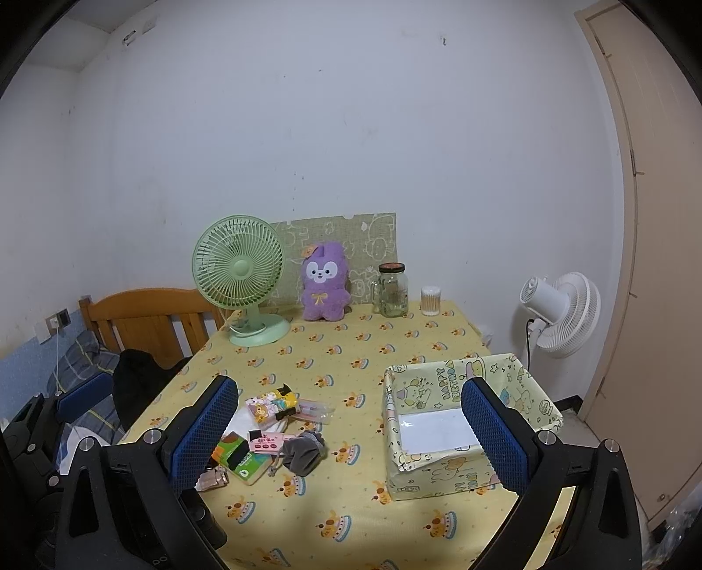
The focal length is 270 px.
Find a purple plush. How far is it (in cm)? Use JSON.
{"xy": [325, 270], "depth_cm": 74.3}
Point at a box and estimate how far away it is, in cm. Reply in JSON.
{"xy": [420, 394], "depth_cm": 35.8}
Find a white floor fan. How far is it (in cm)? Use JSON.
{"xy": [564, 307], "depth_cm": 63.1}
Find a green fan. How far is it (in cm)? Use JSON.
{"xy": [237, 256], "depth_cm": 53.6}
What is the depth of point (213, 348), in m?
0.643
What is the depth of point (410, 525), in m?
0.214
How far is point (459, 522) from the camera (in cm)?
20.3
